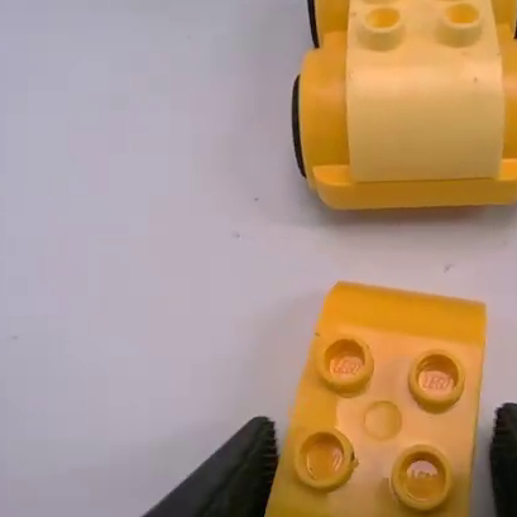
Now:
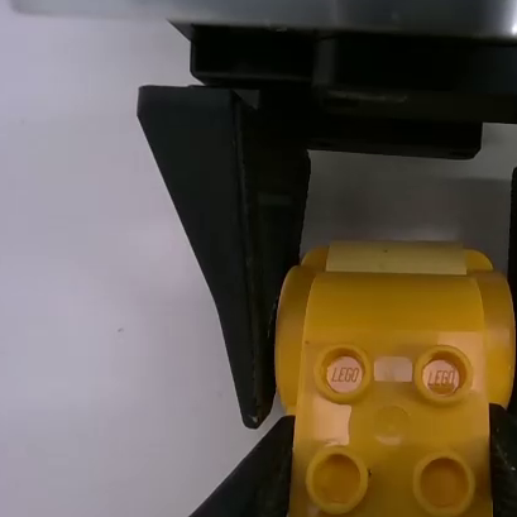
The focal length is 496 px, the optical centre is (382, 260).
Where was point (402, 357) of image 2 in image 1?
moved
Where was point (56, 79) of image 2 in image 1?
out of view
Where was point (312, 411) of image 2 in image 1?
moved
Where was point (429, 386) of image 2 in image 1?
moved
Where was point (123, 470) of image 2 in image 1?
[190, 113]
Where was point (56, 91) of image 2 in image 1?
out of view
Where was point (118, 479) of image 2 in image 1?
[186, 118]
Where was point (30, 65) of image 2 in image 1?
out of view
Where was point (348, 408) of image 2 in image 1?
moved
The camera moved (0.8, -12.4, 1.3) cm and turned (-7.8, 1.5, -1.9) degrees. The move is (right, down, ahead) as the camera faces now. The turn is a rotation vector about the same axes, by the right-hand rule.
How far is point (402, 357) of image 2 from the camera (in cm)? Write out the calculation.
Match in image 1: it moved, so can't triangulate
Depth ≈ 8.5 cm
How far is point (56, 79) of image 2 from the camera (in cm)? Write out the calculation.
Match in image 1: out of view, so can't triangulate
Depth ≈ 17.9 cm
